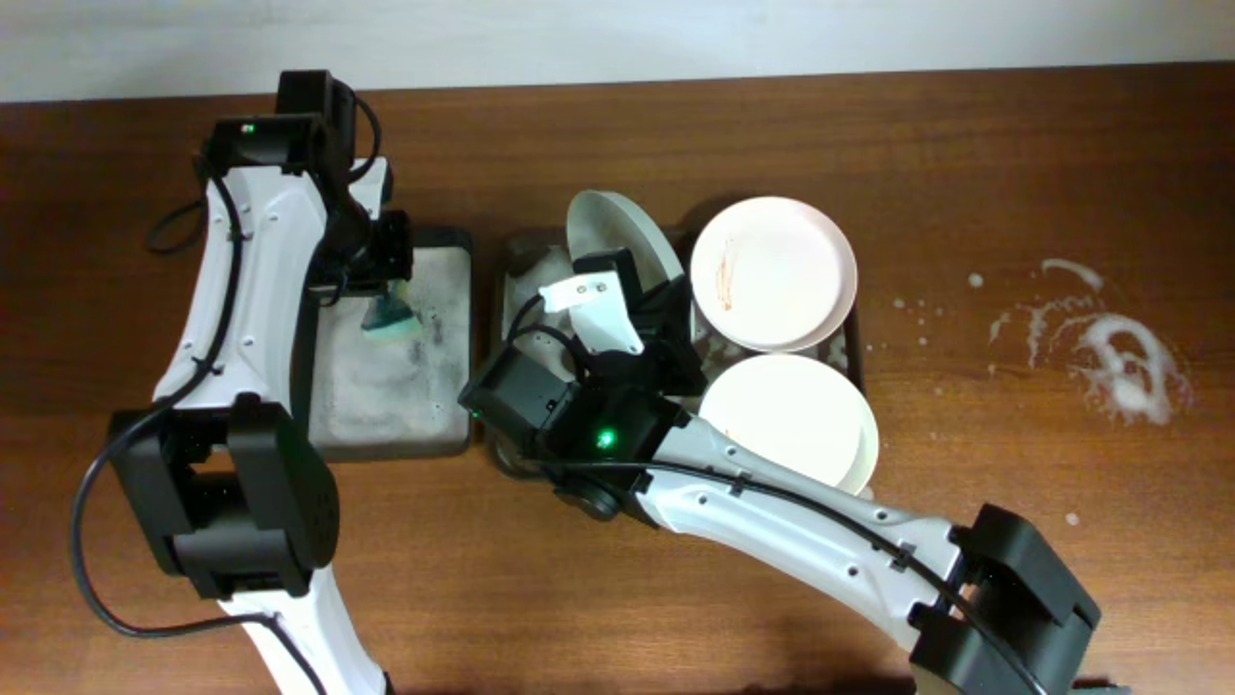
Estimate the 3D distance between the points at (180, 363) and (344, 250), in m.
0.232
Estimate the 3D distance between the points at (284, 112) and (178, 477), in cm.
29.3
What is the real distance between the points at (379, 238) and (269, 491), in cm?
32.6
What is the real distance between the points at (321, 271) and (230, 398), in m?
0.297
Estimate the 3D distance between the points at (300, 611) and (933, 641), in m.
0.377
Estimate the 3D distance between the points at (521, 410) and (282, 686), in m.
0.261
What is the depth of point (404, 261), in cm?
76.2
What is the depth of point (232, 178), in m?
0.574
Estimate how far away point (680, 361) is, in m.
0.649
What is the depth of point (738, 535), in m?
0.500
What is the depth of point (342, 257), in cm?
72.2
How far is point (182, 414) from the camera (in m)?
0.484
